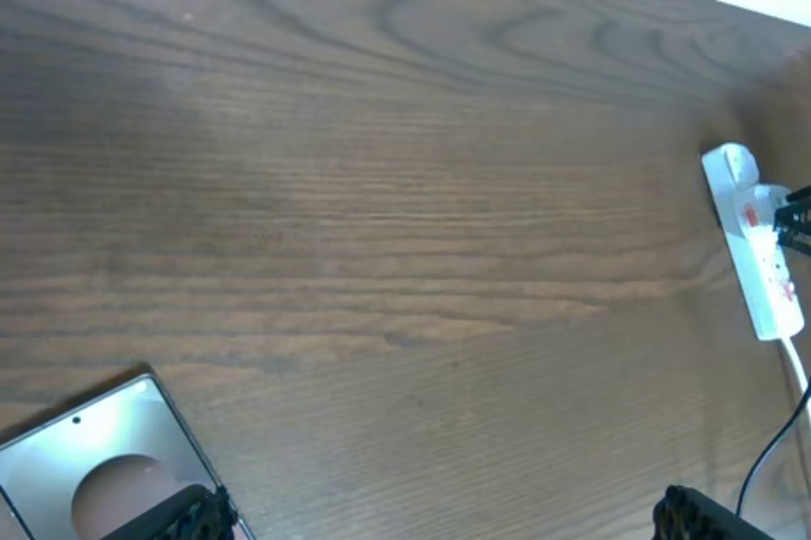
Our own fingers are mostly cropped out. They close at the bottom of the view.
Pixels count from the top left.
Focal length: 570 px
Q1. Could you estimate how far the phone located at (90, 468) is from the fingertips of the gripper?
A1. 9.7 in from the fingertips.

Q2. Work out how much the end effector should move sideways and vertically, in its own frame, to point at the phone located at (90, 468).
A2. It's 6.6 in to the left and 4.4 in down.

